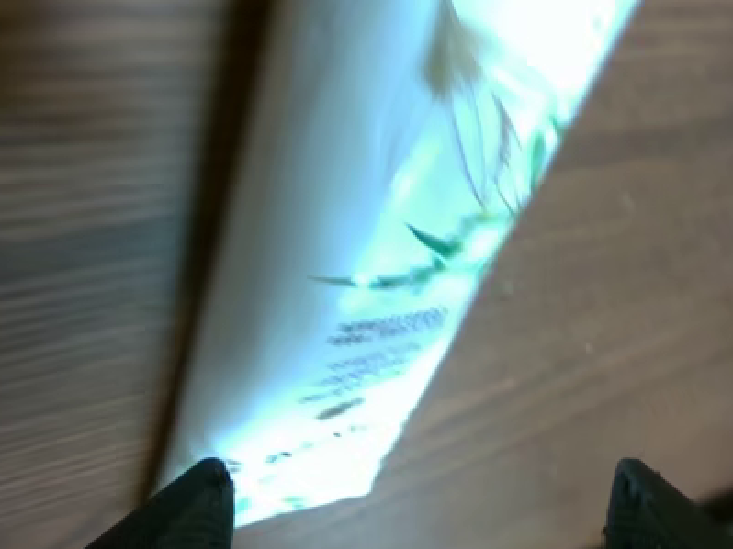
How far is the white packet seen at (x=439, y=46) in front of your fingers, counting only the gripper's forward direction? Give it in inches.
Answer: 0.9
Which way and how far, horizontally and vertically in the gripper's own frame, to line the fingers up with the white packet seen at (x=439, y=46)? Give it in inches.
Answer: right 0.2, then up 2.5
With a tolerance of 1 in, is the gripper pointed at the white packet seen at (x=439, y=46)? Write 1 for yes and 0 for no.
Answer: 0
